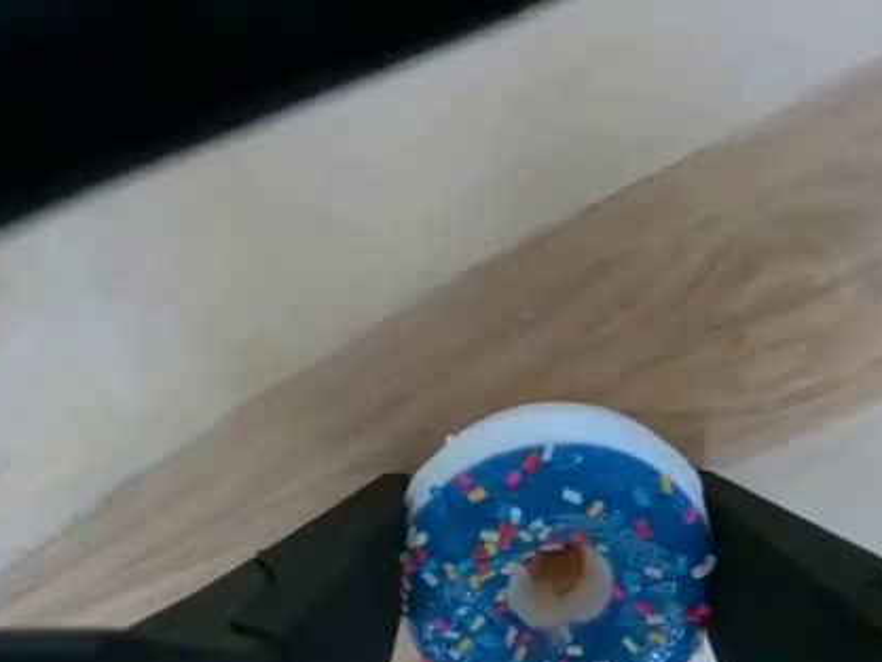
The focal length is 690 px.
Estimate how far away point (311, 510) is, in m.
0.122
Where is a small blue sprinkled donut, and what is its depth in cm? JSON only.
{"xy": [557, 483], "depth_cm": 8.9}
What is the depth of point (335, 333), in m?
0.108
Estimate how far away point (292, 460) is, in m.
0.118
